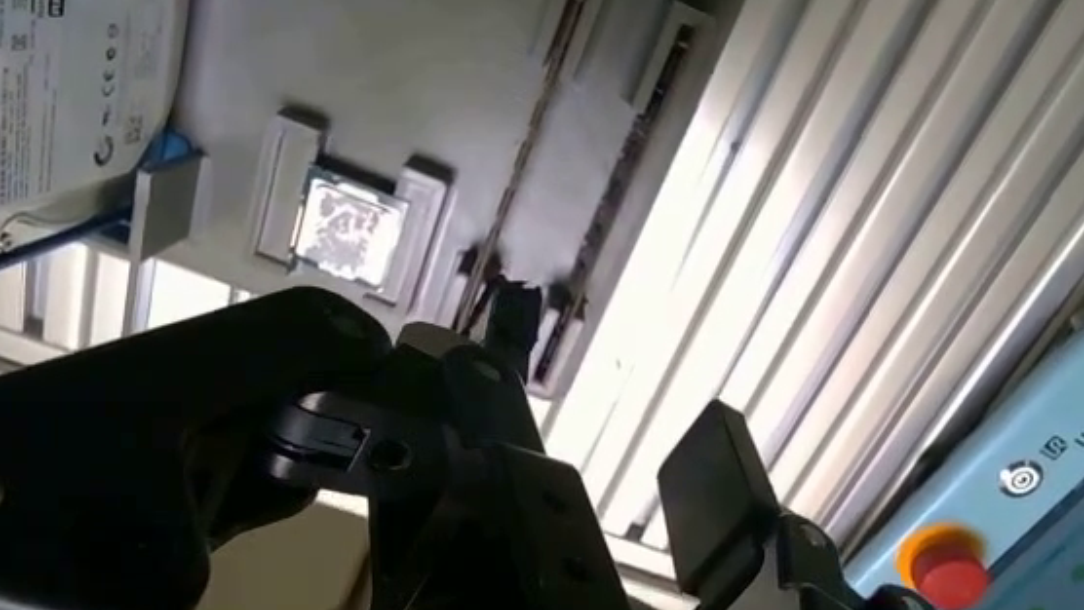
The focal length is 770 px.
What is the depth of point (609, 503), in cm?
36.5
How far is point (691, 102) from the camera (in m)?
0.276
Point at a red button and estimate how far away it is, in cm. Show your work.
Pixel: (950, 573)
Opposite edges: (931, 546), (969, 608)
Size in the image = √((969 − 931)² + (608 − 546)²) = 73 px
True size ≈ 3.0 cm
Depth = focal length × true size / size in the image = 770 × 3.0 / 73 = 31.6 cm
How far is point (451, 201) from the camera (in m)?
0.288
